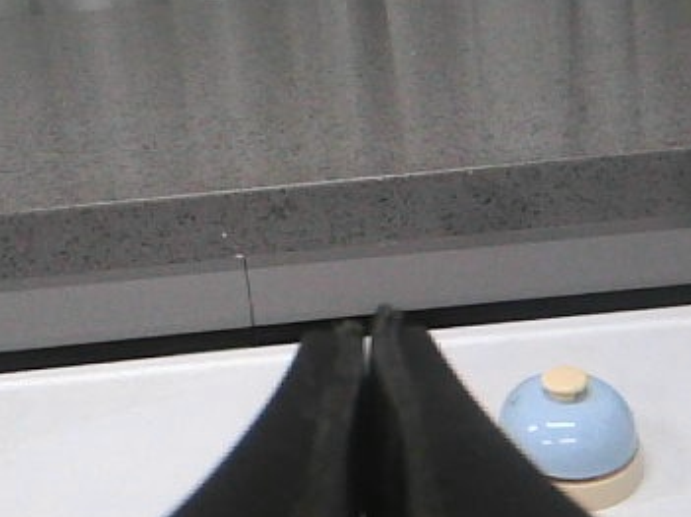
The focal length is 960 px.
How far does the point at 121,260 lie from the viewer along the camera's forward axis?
529mm

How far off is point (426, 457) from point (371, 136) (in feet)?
1.63

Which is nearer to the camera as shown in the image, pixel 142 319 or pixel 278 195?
pixel 278 195

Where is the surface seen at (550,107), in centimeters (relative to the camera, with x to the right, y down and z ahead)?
(12.8, -9.4, 59.4)

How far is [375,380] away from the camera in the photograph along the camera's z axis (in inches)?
4.51

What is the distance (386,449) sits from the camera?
10.2 cm

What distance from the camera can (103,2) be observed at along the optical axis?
1.11 m

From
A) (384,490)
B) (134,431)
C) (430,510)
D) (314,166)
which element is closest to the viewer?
(430,510)

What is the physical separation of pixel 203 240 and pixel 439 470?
0.45m

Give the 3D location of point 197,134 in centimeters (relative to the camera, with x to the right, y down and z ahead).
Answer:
(-9.5, -8.0, 61.8)

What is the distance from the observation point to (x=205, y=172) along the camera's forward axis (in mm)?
547

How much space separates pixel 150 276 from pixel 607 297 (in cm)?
26.0

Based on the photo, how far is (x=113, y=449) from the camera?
0.48 meters

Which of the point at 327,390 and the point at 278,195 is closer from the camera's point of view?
the point at 327,390

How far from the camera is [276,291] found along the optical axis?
0.55 metres

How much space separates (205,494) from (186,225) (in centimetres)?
44.5

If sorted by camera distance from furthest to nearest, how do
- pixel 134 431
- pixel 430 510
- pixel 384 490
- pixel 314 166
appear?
pixel 314 166 → pixel 134 431 → pixel 384 490 → pixel 430 510

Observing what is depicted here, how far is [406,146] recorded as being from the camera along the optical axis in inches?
21.84

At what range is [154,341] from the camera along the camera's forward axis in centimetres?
56.7

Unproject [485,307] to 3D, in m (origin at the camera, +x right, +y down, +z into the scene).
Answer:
(0.081, 0.028, 0.561)

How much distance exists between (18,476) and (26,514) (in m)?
0.03

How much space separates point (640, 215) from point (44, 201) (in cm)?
32.3

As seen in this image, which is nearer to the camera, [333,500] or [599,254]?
[333,500]
